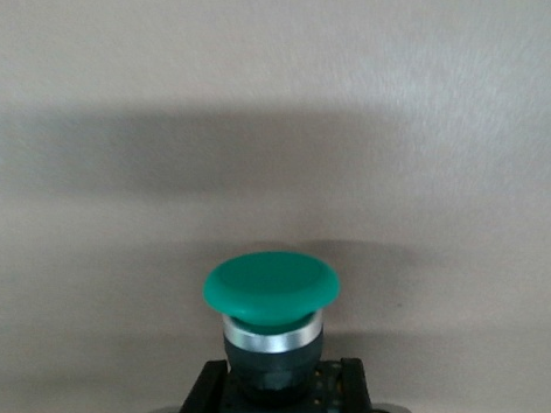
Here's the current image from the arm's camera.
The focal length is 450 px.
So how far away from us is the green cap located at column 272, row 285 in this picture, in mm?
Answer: I'd say 124 mm.
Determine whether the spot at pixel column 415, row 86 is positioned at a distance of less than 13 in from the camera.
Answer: Yes.
